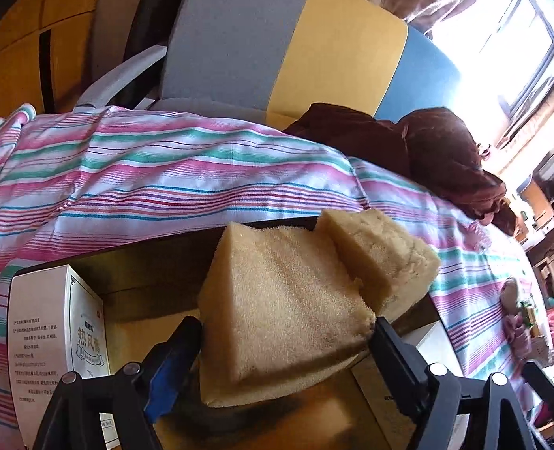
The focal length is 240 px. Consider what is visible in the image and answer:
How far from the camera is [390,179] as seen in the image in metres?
0.346

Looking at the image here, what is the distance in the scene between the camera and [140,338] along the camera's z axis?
0.409 feet

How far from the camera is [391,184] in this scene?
33.5 centimetres

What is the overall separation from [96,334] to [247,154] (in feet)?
0.729

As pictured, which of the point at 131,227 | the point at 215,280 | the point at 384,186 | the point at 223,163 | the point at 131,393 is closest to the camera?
the point at 131,393

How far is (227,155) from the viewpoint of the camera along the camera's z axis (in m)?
0.249

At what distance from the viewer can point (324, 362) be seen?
0.085 metres

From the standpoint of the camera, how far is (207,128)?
0.891 ft

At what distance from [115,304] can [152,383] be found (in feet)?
0.331

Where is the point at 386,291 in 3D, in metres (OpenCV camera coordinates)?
(0.054, 0.032, 0.106)

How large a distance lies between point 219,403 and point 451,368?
0.143 meters

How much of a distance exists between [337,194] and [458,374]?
21.6 centimetres

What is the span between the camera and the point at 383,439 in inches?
4.67

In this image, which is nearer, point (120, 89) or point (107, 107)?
point (107, 107)

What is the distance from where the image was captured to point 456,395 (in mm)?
45

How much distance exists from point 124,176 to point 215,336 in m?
0.184

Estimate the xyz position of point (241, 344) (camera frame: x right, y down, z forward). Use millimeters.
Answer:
(-13, 42, 79)

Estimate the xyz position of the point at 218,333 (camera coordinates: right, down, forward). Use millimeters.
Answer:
(-24, 43, 88)

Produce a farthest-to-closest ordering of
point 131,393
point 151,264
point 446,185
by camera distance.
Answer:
point 446,185
point 151,264
point 131,393

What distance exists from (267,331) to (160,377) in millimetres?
44

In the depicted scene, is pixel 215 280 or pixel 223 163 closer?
pixel 215 280

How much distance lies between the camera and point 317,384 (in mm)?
140

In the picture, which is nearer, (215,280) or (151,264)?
(215,280)
